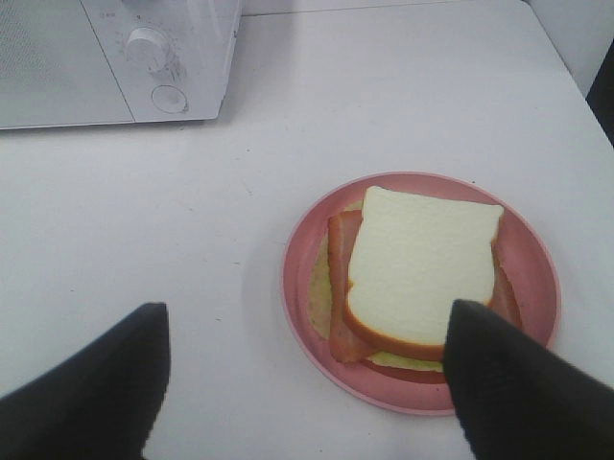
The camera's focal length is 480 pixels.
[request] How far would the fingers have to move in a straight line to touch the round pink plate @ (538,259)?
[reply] About 31.6 centimetres.
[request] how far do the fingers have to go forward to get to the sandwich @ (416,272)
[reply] About 20.3 centimetres.
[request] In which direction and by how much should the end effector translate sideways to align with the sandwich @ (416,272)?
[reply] Right 8.3 centimetres.
